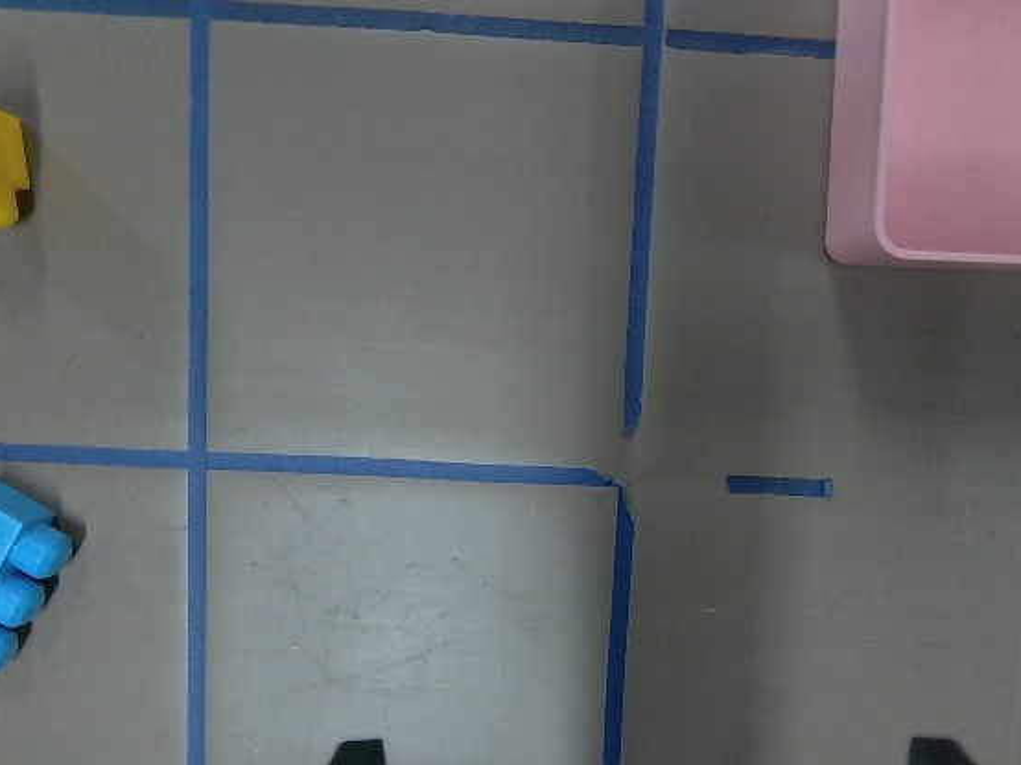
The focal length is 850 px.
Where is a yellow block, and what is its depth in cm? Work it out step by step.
Location: (11, 174)
Opposite edges: (11, 115), (11, 225)
Size in pixels = 225 - 115 = 110 px
Real size ≈ 5.8 cm
Distance from the camera = focal length · real size / size in pixels = 850 · 5.8 / 110 = 44.8 cm
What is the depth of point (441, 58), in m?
0.455
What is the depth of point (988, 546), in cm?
49.1
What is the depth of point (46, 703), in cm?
48.7
